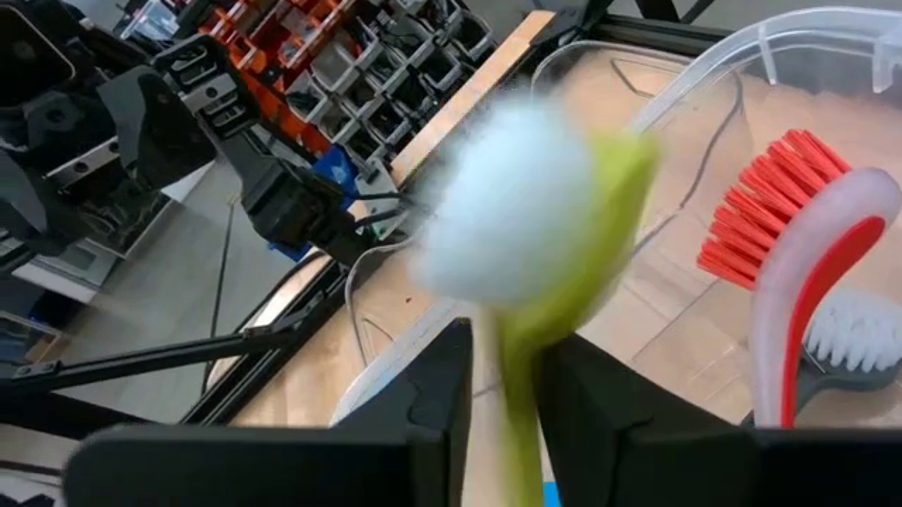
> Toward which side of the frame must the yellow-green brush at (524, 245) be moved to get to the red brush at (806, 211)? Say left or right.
right
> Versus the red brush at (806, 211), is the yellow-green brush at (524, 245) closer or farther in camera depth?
closer
